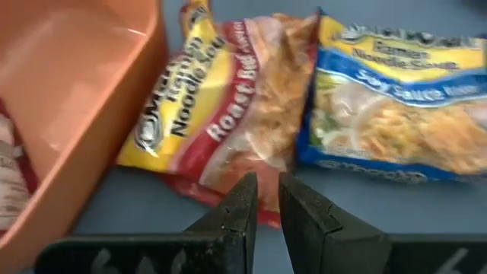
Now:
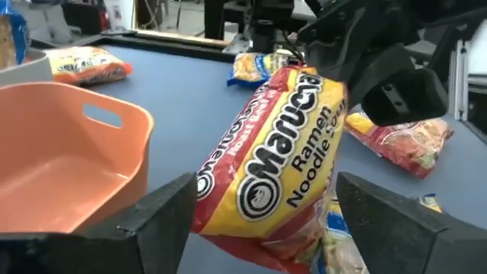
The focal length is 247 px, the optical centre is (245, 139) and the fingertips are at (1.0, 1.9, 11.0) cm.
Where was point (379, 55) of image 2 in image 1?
out of view
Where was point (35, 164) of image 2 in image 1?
[36, 23]
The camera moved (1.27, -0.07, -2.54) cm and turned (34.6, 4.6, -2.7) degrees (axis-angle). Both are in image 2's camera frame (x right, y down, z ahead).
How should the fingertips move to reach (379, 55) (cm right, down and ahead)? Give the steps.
Same point in image 1: out of view, so can't triangulate
Depth ~ 17.2 cm
Right of the camera = (x - centre x) * depth / focal length = (379 - 245) * 17.2 / 247 = 9.3 cm
Down from the camera = (y - centre y) * depth / focal length = (55 - 139) * 17.2 / 247 = -5.8 cm
Offset = (right, down, depth) - fingertips = (9.3, -5.8, 17.2) - (1.0, 1.9, 11.0) = (8.3, -7.7, 6.2) cm
Would the fingertips close on that exact spot? no
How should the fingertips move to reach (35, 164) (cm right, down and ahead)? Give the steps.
Same point in image 1: (36, 23)
Lens distortion: small, but the point shifts too little to triangulate reliably
Depth ~ 23.1 cm
Right of the camera ~ -19.9 cm
Down from the camera ~ 2.3 cm
Offset = (right, down, depth) - fingertips = (-19.9, 2.3, 23.1) - (1.0, 1.9, 11.0) = (-20.9, 0.4, 12.1) cm
Would the fingertips close on that exact spot? no
